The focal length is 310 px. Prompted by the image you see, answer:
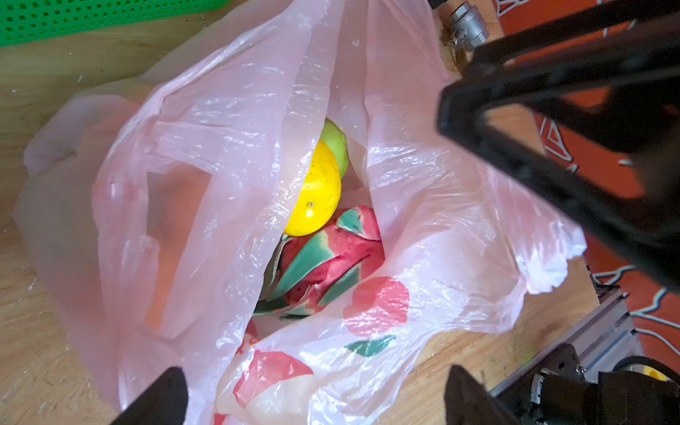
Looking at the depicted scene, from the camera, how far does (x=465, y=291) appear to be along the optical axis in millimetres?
254

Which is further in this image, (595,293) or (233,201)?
(595,293)

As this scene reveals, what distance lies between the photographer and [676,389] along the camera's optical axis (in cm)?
34.1

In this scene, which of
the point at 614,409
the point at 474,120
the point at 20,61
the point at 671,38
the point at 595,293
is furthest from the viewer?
the point at 595,293

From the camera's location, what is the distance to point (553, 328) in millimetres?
501

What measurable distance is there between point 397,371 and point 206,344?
0.142m

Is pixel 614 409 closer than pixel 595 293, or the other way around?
pixel 614 409

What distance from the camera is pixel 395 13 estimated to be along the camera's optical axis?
227mm

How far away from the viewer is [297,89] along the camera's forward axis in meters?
0.189

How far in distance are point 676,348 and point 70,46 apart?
3.080 feet

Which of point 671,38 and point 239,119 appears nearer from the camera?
point 671,38

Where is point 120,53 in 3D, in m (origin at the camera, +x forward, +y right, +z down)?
(0.269, -0.205, -0.139)

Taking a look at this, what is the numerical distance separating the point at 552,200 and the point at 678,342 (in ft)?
2.368

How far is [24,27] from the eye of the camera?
21.1 centimetres

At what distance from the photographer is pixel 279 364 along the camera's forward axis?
21.0cm

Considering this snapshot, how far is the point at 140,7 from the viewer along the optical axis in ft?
0.843

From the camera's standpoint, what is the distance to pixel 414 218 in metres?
0.257

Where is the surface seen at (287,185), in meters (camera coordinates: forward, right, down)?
(0.185, -0.032, -0.016)

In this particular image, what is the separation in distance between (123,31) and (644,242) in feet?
1.249

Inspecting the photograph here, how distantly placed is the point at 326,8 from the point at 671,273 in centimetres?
19.7

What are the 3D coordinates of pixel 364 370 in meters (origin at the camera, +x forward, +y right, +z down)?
(0.213, 0.016, 0.100)

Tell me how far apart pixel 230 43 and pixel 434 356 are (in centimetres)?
36.8

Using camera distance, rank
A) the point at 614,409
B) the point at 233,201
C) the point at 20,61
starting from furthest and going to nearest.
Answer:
the point at 614,409 > the point at 20,61 > the point at 233,201
